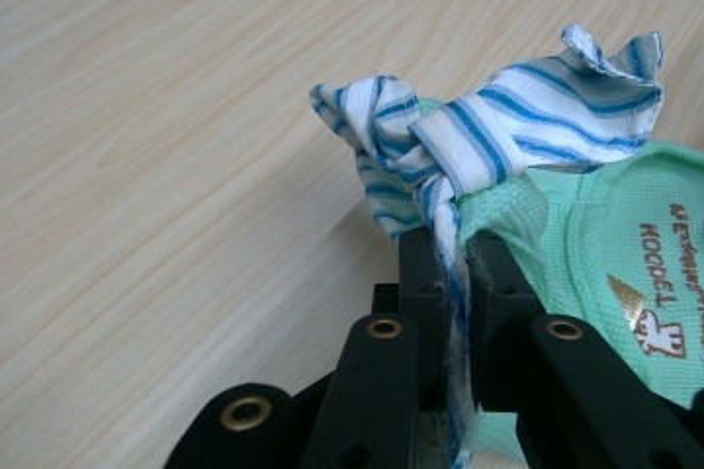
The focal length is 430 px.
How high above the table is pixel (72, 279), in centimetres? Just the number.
0.0

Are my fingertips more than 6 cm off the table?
Yes.

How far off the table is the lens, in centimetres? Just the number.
18.4

